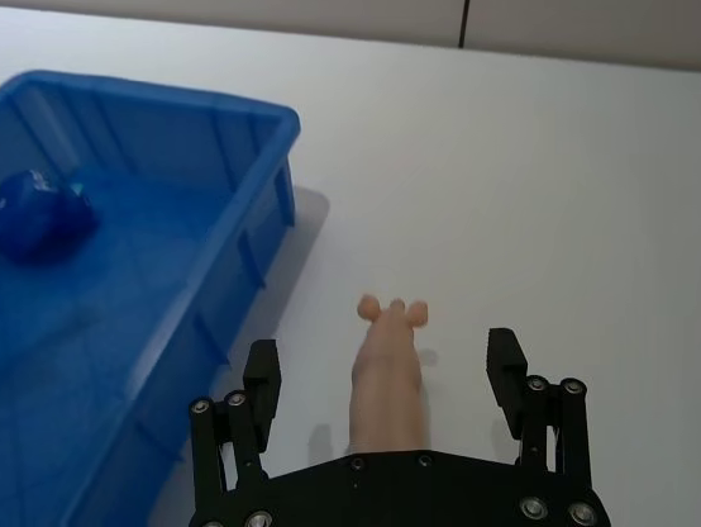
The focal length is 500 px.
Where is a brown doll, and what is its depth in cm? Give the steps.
Location: (386, 375)
Endpoints: (352, 373), (420, 374)
Span in the image = sqrt((420 - 352)**2 + (374 - 373)**2) = 68 px
True span ~ 2.7 cm
Distance from the camera = focal length * true span / span in the image = 500 * 2.7 / 68 = 19.9 cm
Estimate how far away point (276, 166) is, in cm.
24.5
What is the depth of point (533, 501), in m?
0.102
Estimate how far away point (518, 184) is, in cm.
33.1
